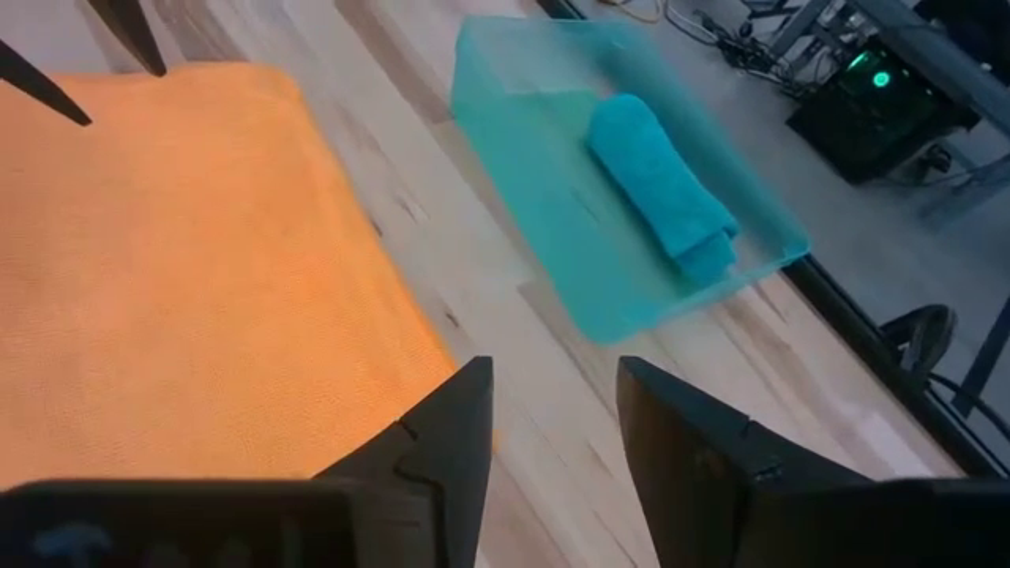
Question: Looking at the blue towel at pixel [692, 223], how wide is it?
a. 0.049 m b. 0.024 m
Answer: a

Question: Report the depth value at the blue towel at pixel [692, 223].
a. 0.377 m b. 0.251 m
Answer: a

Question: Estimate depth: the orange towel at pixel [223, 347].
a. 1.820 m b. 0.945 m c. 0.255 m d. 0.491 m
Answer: c

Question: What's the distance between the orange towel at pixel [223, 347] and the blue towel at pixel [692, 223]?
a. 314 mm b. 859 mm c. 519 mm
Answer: a

